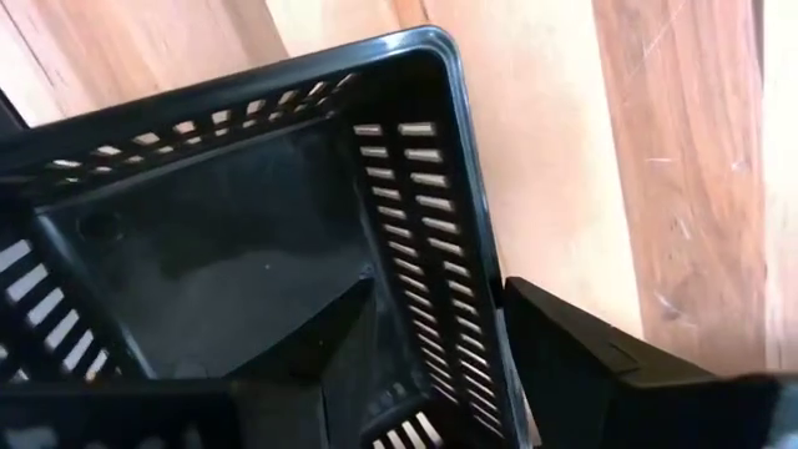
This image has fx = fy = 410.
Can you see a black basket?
Yep.
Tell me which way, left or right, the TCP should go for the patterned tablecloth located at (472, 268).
No patterned tablecloth in view.
